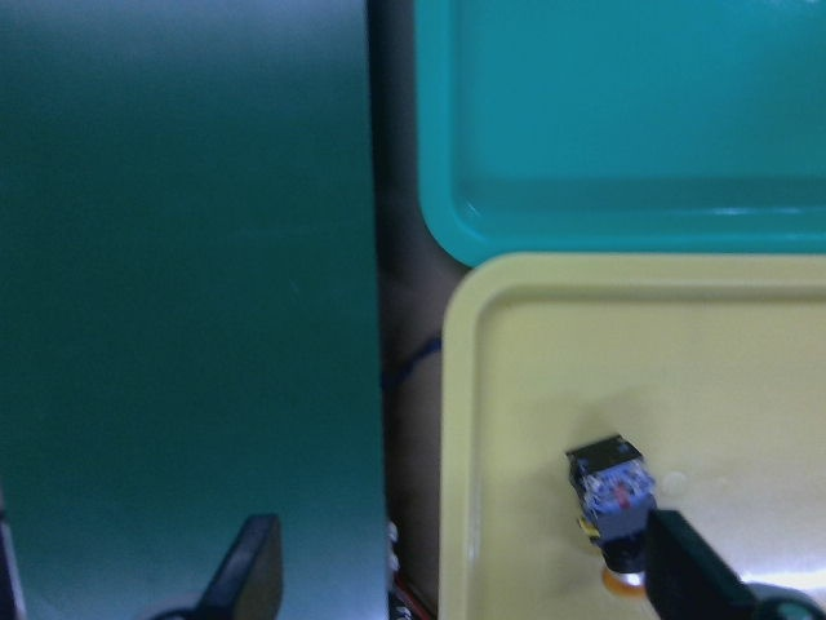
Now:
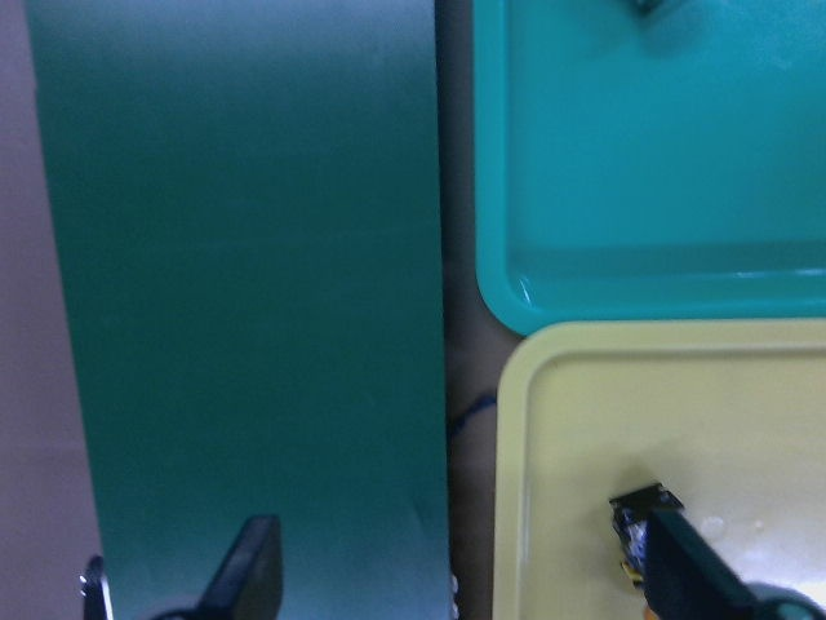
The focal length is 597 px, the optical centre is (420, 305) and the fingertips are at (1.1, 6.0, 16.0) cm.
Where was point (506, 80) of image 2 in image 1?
out of view
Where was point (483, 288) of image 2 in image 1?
[427, 216]
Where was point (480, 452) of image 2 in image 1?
[428, 401]
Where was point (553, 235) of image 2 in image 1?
[504, 163]
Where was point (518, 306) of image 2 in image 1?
[464, 235]
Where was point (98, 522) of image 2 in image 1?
out of view
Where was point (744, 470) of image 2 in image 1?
[708, 423]
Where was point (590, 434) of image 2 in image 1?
[545, 381]
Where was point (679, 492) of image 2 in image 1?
[639, 444]
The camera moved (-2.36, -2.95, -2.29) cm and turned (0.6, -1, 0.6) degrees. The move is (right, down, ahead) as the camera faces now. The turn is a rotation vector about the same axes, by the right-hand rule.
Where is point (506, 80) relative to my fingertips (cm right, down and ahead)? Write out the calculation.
Same point in image 1: out of view, so can't triangulate
Depth ≈ 27.0 cm
Right of the camera = (x − centre x) × depth / focal length = (506 − 420) × 27.0 / 597 = 3.9 cm
Down from the camera = (y − centre y) × depth / focal length = (80 − 305) × 27.0 / 597 = -10.2 cm
Offset = (right, down, depth) − fingertips = (3.9, -10.2, 27.0) − (1.1, 6.0, 16.0) = (2.8, -16.2, 11.0) cm
Between the fingers? no
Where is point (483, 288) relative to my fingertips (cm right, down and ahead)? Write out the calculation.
Same point in image 1: (427, 216)
Lens distortion: small
Without the rotation = (427, 216) rotated by (-0.6, 1, -0.6) degrees = (437, 222)
Parallax in y = 222 − 288 = -66 px
Pixels from centre = 222 − 305 = -83 px
Depth = (focal length × move down − pixels from centre × move ahead) / parallax = (597 × (-2.95) − (-83) × (-2.29)) / (-66) = (-1761.15 − 190.07) / (-66) = -1951.22 / (-66) = 29.6 cm
Right of the camera = (x − centre x) × depth / focal length = (483 − 420) × 29.6 / 597 = 3.1 cm
Down from the camera = (y − centre y) × depth / focal length = (288 − 305) × 29.6 / 597 = -0.8 cm
Offset = (right, down, depth) − fingertips = (3.1, -0.8, 29.6) − (1.1, 6.0, 16.0) = (2.0, -6.8, 13.6) cm
Between the fingers? no
